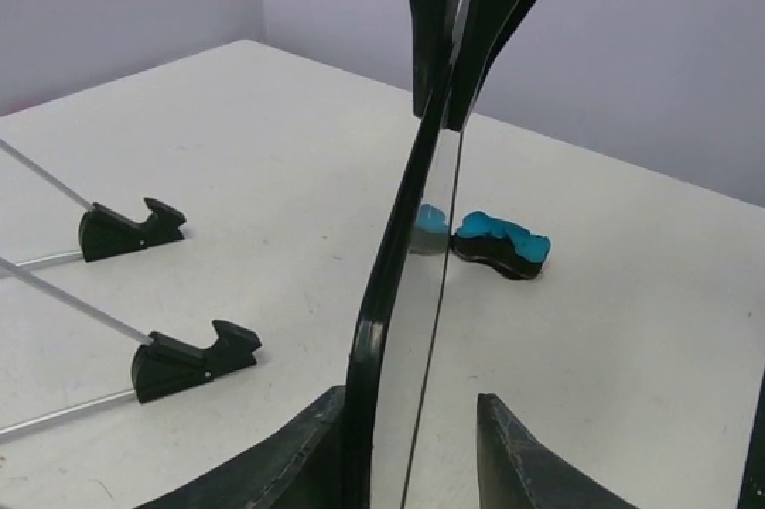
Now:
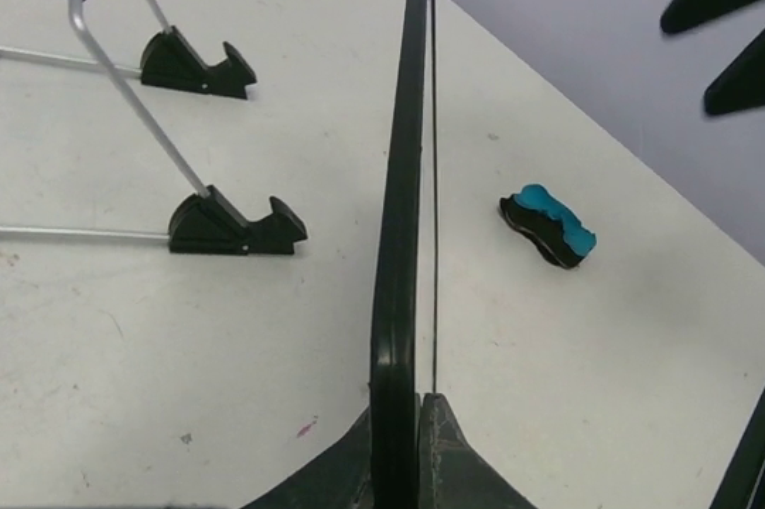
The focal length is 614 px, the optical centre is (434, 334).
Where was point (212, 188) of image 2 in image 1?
[155, 334]
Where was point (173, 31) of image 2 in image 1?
[96, 208]
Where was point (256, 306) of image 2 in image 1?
[231, 424]
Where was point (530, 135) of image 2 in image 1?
[464, 166]
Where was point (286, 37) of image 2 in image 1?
[209, 169]
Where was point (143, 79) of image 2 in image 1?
[86, 258]
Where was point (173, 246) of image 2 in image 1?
[141, 397]
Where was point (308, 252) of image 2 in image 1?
[269, 356]
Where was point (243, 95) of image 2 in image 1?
[180, 236]
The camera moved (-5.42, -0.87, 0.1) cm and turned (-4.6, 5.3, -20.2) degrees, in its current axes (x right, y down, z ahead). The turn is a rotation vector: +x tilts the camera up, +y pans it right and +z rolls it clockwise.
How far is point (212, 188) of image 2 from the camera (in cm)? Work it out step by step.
In image 1: (155, 334)
Lens distortion: small
With the camera's turn undone = (155, 334) rotated by (4.6, -5.3, 20.2) degrees = (109, 172)
Disparity in x = 109 - 212 = -103 px
Pixels from centre = 109 - 434 = -325 px
Depth = (focal length · move right - pixels from centre · move ahead) / disparity = (614 · (-5.42) - (-325) · 0.1) / (-103) = (-3327.88 - (-32.5)) / (-103) = -3295.38 / (-103) = 32.0 cm
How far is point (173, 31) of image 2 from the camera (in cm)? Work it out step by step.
In image 1: (96, 208)
Lens distortion: small
With the camera's turn undone = (96, 208) rotated by (4.6, -5.3, 20.2) degrees = (88, 18)
Disparity in x = 88 - 173 = -85 px
Pixels from centre = 88 - 434 = -346 px
Depth = (focal length · move right - pixels from centre · move ahead) / disparity = (614 · (-5.42) - (-346) · 0.1) / (-85) = (-3327.88 - (-34.6)) / (-85) = -3293.28 / (-85) = 38.7 cm
